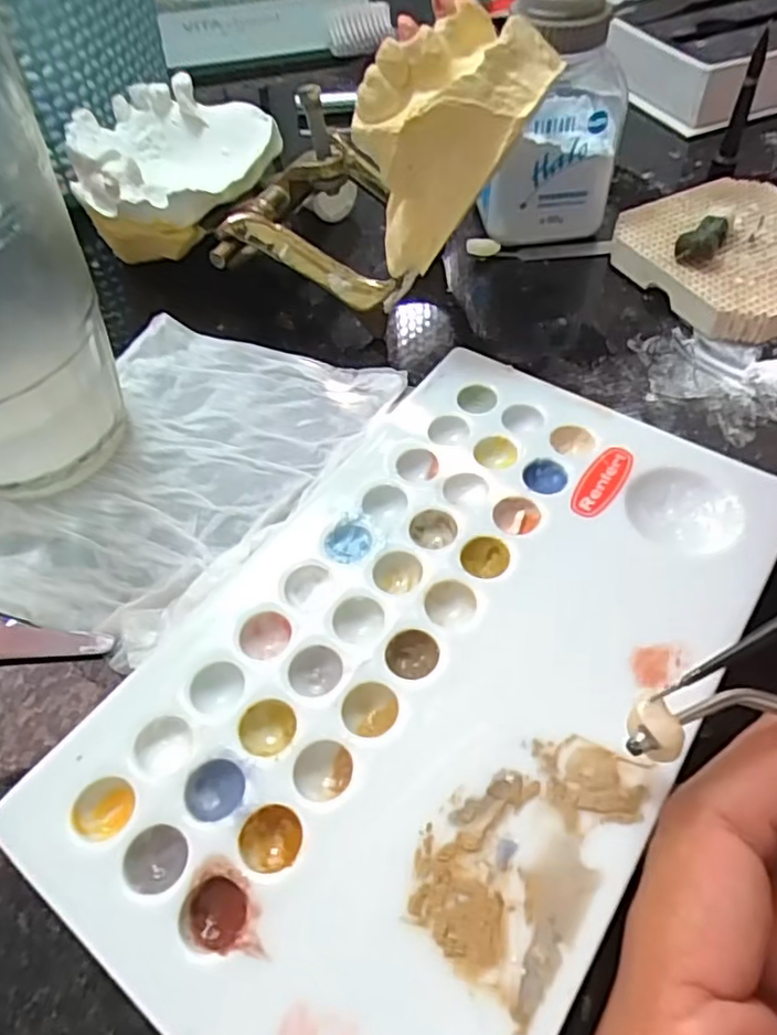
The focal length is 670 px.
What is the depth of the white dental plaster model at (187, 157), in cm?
22.8
